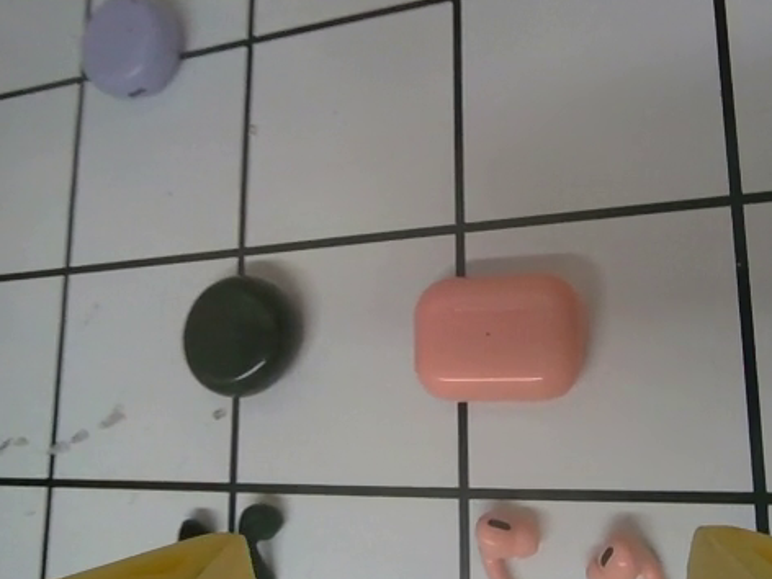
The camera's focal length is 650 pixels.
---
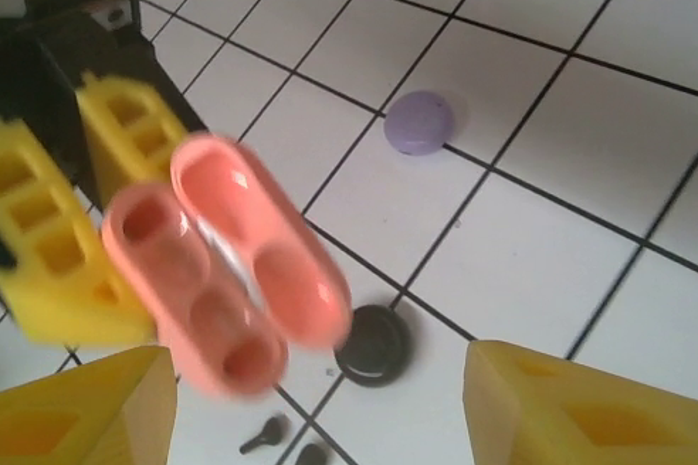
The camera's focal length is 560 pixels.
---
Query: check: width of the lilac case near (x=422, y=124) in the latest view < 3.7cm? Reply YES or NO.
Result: NO
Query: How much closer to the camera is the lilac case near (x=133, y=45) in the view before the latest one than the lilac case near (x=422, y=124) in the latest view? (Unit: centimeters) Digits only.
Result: 9.7
